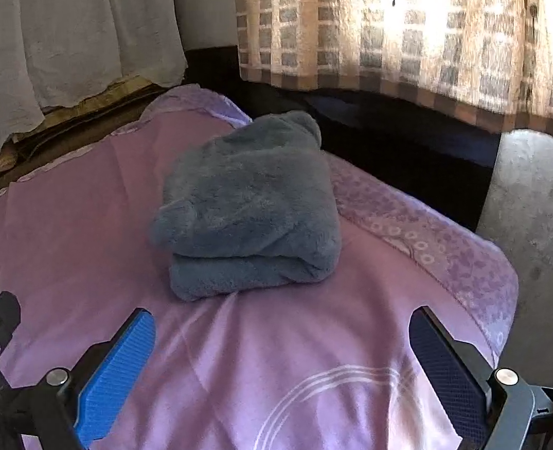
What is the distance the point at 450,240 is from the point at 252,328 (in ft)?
0.760

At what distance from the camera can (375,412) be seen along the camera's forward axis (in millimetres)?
191

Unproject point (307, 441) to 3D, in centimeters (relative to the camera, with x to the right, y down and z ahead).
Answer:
(2.0, 14.7, 17.9)

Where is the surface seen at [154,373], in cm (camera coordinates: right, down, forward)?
(-10.4, 12.6, 23.5)

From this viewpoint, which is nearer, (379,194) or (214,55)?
(379,194)

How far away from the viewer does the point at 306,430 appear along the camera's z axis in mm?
187

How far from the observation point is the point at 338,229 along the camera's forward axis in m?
0.296

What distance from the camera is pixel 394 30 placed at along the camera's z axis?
43.9 centimetres

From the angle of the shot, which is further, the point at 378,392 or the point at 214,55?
the point at 214,55

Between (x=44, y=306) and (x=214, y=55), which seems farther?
(x=214, y=55)

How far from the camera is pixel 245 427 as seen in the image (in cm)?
19.2

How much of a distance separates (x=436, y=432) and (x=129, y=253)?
1.214 feet

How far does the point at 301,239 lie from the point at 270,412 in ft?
0.483

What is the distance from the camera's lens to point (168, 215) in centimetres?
28.5

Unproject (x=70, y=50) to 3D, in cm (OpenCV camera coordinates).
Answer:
(-51.7, -43.3, 58.2)

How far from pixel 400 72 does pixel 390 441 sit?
523 mm

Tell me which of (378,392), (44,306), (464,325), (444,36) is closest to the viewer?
(378,392)

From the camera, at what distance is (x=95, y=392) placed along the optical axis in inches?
2.62

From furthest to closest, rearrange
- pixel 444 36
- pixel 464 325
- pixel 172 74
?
1. pixel 172 74
2. pixel 444 36
3. pixel 464 325

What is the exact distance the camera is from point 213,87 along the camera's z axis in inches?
37.21

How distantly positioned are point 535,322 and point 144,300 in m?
0.758

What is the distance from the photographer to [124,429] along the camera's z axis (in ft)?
0.631

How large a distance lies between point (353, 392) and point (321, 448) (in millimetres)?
50
